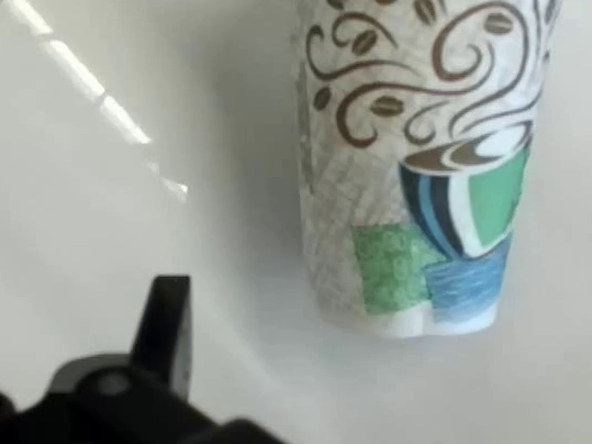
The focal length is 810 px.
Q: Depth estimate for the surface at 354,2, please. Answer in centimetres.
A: 20.7 centimetres
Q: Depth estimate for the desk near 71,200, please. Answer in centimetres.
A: 27.9 centimetres
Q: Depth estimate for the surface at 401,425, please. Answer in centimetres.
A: 29.5 centimetres
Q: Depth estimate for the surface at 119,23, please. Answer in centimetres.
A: 27.7 centimetres
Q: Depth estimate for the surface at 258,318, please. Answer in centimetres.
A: 28.7 centimetres
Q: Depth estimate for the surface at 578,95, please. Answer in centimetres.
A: 29.4 centimetres
